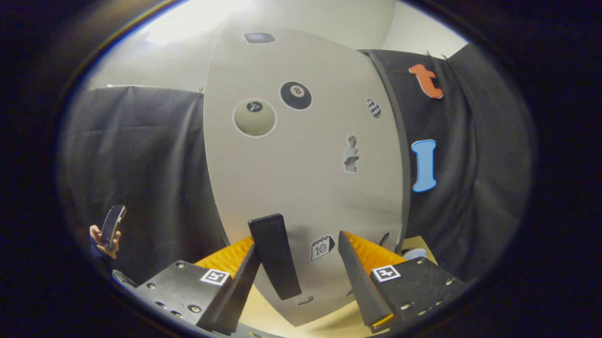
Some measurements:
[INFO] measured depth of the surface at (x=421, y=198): 52.7 centimeters
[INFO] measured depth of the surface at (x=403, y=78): 43.3 centimeters
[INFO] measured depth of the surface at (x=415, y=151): 50.7 centimeters
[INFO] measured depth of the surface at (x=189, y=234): 50.2 centimeters
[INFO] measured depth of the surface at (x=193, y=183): 60.2 centimeters
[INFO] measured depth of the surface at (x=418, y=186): 52.8 centimeters
